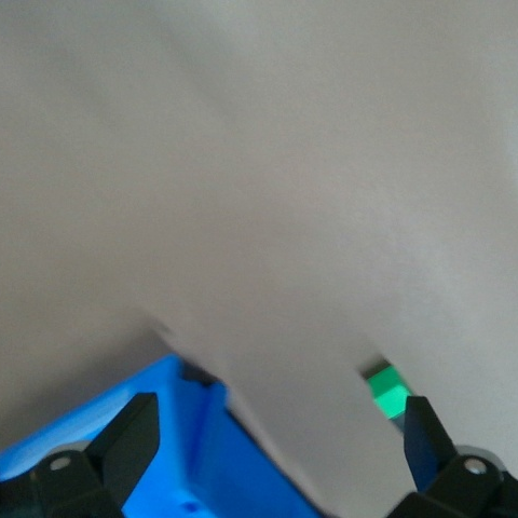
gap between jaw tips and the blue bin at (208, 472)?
22.5 cm.
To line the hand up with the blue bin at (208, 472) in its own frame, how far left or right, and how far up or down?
7.3 cm to the left, 12.7 cm down.
